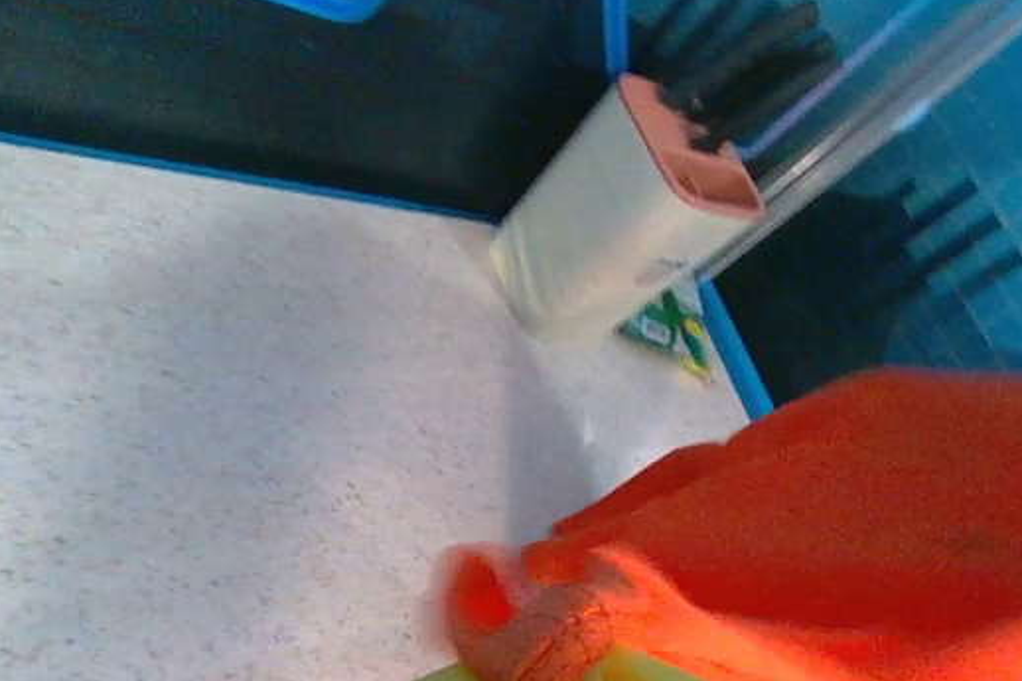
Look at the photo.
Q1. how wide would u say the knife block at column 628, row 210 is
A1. About 145mm.

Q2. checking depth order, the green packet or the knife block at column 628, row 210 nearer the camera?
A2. The knife block, by the look of it.

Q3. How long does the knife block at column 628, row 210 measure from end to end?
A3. It measures roughly 223mm.

